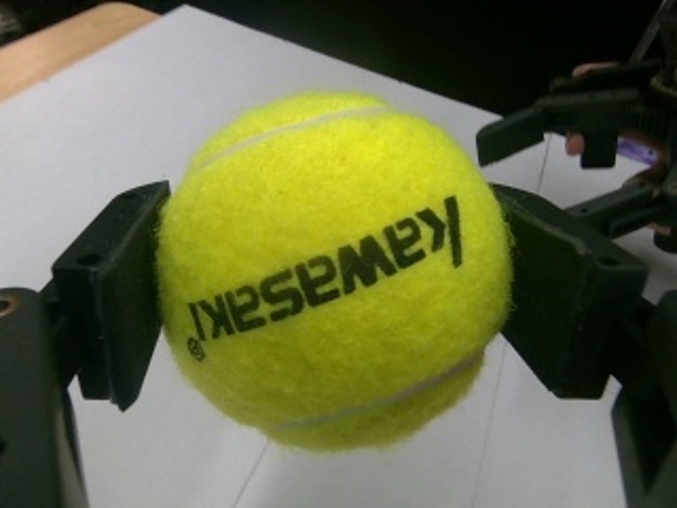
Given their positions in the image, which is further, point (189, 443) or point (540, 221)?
point (189, 443)

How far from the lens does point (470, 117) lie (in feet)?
1.442

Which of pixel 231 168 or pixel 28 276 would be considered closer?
pixel 231 168

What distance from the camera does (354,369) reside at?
59mm

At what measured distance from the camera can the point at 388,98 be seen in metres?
0.435

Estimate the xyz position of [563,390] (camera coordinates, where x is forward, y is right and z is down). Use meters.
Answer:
(0.078, 0.037, 0.022)

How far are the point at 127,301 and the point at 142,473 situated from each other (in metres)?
0.152

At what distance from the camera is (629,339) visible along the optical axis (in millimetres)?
71

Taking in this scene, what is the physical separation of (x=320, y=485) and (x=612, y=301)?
164 mm

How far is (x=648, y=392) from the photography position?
0.218 ft

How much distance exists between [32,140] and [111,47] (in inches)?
6.01

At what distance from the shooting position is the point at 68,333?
65mm

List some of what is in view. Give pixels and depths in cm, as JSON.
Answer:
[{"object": "tennis ball", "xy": [335, 271], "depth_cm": 5.6}]

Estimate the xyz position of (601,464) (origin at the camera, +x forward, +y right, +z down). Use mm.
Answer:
(234, 127, 102)

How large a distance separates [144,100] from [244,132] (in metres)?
0.343

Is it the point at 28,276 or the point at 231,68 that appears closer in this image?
the point at 28,276

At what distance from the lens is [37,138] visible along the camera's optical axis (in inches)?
12.06

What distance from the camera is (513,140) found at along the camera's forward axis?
0.935 ft
